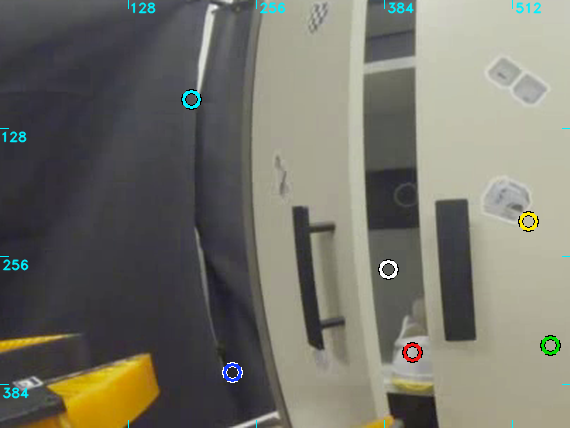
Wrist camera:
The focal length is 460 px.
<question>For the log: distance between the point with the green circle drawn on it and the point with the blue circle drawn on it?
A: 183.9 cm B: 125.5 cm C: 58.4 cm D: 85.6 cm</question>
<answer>B</answer>
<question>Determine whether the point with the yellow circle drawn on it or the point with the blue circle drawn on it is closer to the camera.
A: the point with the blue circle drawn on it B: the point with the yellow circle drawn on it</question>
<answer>B</answer>
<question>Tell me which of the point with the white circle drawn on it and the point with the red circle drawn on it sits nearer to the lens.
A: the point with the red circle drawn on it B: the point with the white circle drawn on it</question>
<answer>A</answer>
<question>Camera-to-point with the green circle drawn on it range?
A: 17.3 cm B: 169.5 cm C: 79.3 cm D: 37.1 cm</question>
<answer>D</answer>
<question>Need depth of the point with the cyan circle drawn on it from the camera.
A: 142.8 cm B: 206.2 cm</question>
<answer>A</answer>
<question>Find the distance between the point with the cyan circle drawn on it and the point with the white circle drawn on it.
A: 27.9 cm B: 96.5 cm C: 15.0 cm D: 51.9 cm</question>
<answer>B</answer>
